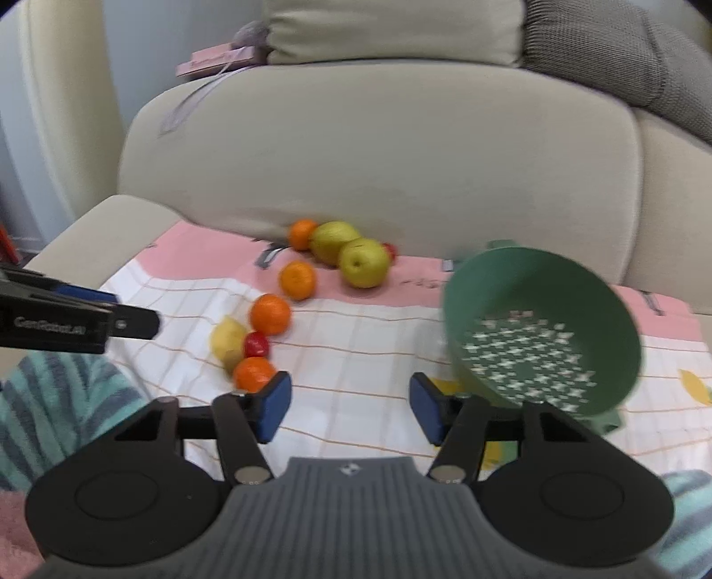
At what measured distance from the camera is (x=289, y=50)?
1.353ft

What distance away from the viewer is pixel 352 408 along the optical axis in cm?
28.6

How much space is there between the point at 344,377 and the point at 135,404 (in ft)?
0.635

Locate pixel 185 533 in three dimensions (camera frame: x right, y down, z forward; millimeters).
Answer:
(-27, 37, 39)

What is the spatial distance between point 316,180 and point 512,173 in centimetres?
27.1

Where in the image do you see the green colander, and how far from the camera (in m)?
(542, 329), 0.332 m

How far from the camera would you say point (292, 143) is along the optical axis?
43.8cm

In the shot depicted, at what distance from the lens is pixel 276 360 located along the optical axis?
334mm

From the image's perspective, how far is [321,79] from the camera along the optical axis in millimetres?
406

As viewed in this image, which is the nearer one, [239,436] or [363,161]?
[239,436]

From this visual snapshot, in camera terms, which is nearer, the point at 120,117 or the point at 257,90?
the point at 257,90

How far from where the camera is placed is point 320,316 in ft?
1.224

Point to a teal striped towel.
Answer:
(53, 401)

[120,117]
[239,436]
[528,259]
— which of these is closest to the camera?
[239,436]

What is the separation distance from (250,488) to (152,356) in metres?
0.333

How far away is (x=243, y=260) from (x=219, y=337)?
5.22 inches

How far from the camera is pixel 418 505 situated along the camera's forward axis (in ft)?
0.156

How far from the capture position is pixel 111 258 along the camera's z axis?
0.414 metres

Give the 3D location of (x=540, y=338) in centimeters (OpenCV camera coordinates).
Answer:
(20.3, 4.0, 32.8)
